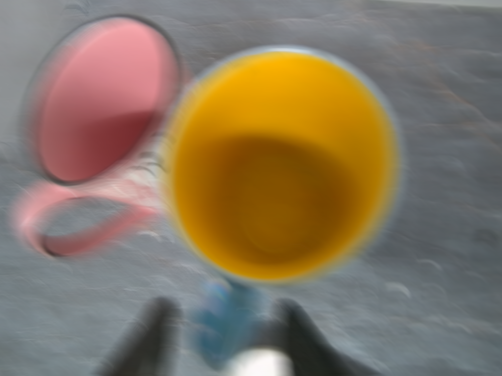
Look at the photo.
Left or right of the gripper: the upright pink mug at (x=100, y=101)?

Left.

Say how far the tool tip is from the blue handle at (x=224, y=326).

Approx. 1.2 centimeters.

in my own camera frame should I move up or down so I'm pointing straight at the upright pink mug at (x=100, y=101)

Up.

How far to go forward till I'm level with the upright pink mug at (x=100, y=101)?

Approx. 8.9 centimeters.

